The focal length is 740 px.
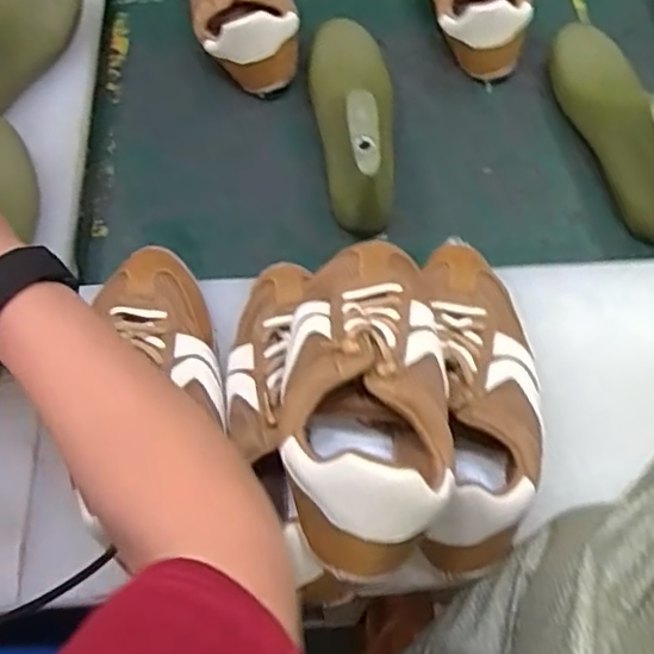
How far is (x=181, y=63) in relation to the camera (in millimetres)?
781

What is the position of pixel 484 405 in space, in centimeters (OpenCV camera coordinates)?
(10.5, 5.2, 50.8)

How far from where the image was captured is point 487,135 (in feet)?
2.681

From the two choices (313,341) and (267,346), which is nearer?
(313,341)

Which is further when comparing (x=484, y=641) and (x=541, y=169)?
(x=541, y=169)

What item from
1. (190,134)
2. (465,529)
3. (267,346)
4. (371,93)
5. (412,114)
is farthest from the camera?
(412,114)

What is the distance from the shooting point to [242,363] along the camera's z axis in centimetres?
53.4

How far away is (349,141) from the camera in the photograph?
64.4 cm

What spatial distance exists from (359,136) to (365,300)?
7.66 inches

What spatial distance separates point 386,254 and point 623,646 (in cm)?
30.4

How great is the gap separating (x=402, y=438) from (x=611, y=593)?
0.162 meters

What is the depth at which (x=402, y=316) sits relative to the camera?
493 mm

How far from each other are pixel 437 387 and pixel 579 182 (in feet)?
1.400

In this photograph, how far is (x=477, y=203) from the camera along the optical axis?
83.6cm

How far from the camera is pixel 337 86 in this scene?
70.2 cm

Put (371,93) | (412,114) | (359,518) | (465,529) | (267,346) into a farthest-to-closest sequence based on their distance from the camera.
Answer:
1. (412,114)
2. (371,93)
3. (267,346)
4. (465,529)
5. (359,518)

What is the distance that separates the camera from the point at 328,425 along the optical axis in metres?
0.466

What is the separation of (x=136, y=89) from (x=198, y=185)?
142 mm

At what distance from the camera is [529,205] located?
0.811 meters

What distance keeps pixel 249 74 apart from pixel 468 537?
508 mm

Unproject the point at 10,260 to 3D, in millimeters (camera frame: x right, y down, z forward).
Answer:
(-155, -33, 354)

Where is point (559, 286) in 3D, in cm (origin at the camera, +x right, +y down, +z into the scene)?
(19.3, -3.4, 62.6)

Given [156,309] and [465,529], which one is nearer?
[465,529]
